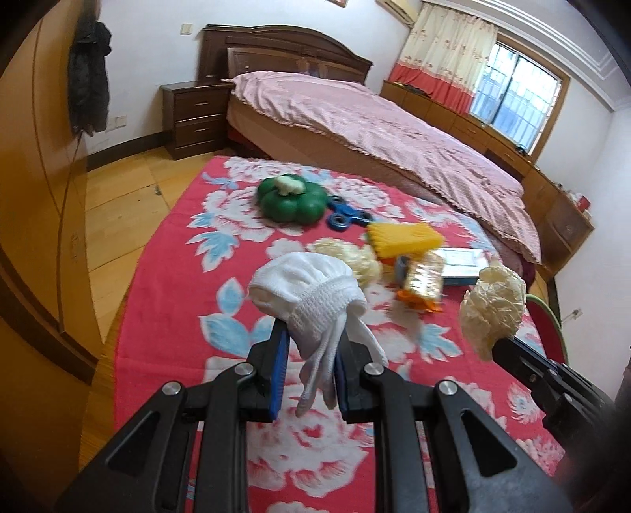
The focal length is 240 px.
**Question:** From the camera, how far is the point at x=283, y=324? Use mm. No need to be exact.
**Answer:** 106

**Question:** From the camera, how far is the point at x=269, y=70? Use mm. No need to be exact.
**Answer:** 1501

**Question:** From the camera, how far is the point at x=218, y=253? Use mm. No need to be exact.
**Answer:** 233

**Question:** From the camera, how far is the point at x=512, y=222? Use mm. No need to be exact.
**Answer:** 647

**Question:** From the camera, how far is the point at x=454, y=338? Use mm. No need to be exact.
**Answer:** 225

**Question:** From the camera, how far is the point at x=351, y=296? Use mm. No need to be exact.
**Answer:** 108

